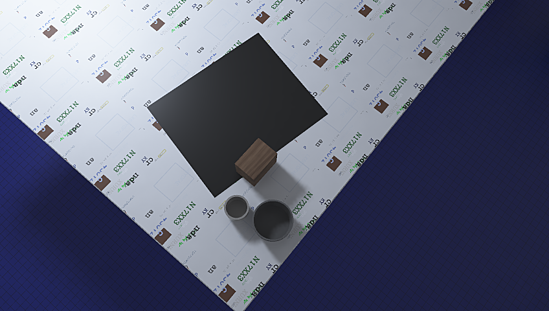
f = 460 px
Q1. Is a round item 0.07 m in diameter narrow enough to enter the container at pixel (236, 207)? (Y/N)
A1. N

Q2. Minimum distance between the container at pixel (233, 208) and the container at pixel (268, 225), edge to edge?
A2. approximately 0.01 m

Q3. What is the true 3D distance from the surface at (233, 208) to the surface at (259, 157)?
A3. approximately 0.12 m

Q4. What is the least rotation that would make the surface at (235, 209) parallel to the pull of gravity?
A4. approximately 90°

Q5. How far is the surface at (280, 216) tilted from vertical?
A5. approximately 90°

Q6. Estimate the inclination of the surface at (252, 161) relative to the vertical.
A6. approximately 90°

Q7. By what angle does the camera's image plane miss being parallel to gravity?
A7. approximately 74°

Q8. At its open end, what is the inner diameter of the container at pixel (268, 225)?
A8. approximately 0.07 m

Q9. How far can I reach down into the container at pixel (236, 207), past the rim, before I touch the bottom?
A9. approximately 0.03 m

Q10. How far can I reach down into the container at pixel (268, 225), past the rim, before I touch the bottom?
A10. approximately 0.03 m

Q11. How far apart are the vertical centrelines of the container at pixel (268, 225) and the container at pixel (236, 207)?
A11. approximately 0.08 m

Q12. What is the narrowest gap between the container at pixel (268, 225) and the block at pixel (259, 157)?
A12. approximately 0.04 m

